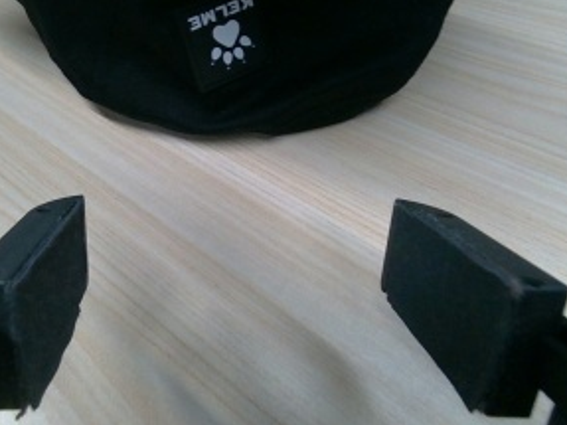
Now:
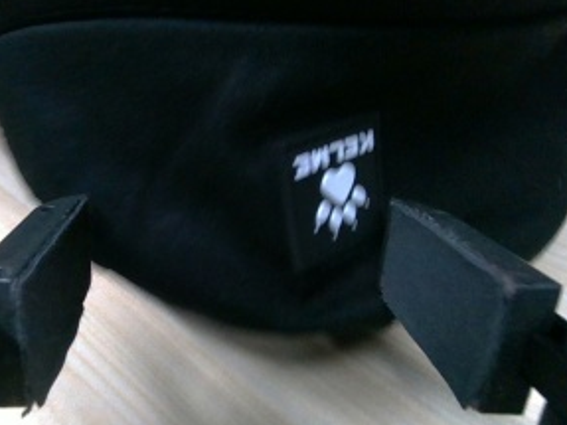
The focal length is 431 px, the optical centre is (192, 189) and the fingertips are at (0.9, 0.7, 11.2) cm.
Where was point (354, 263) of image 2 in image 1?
[251, 89]
